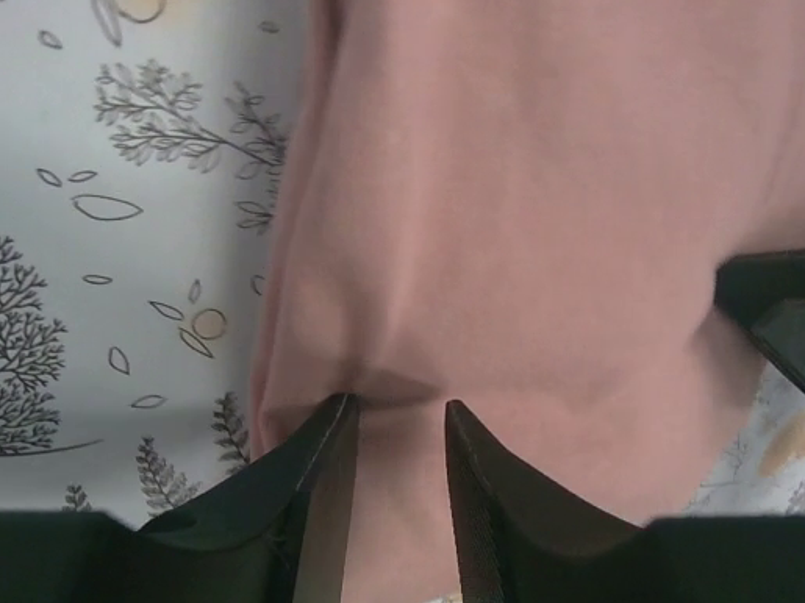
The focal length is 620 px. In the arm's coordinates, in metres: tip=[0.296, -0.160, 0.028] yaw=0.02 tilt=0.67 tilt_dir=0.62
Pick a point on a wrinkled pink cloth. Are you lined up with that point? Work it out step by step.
Wrinkled pink cloth: pixel (540, 144)
Spot straight below the gripper: (389, 405)
Offset right in the picture ≈ 0.037 m
Offset up in the picture ≈ 0.059 m
Picture right, in the arm's axes = (cos(yaw), sin(yaw)) = (cos(0.02), sin(0.02)) = (1.000, 0.020)
Picture up, in the arm's axes = (-sin(yaw), cos(yaw)) = (-0.020, 1.000)
Move = offset right × picture right + offset up × picture up = 0.037 × (1.000, 0.020) + 0.059 × (-0.020, 1.000) = (0.036, 0.060) m
Target = tip + move = (0.296, -0.160) + (0.036, 0.060) = (0.332, -0.100) m
Length of the move = √(0.036² + 0.060²) = 0.070 m
Lined up (within 0.02 m)? 0.070 ≥ 0.02, so no
